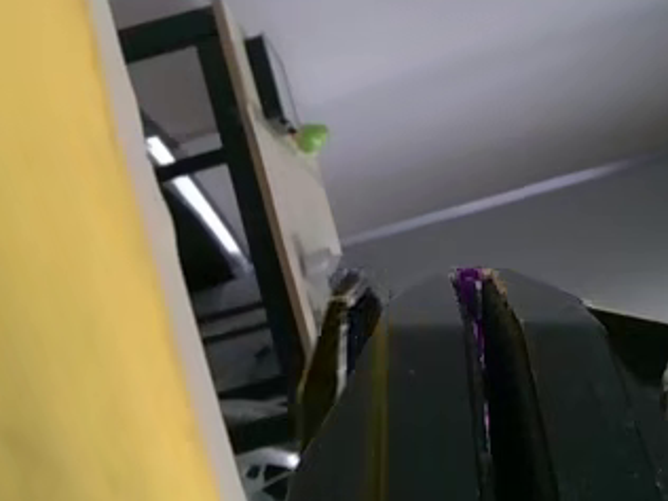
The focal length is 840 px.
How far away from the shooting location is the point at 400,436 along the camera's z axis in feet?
0.219

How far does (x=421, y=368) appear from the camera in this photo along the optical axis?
0.239 ft

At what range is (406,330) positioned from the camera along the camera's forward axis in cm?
7.8

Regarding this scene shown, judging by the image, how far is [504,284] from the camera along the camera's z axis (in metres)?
0.088

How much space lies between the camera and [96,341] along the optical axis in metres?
0.457

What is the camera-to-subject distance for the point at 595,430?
6.5 cm
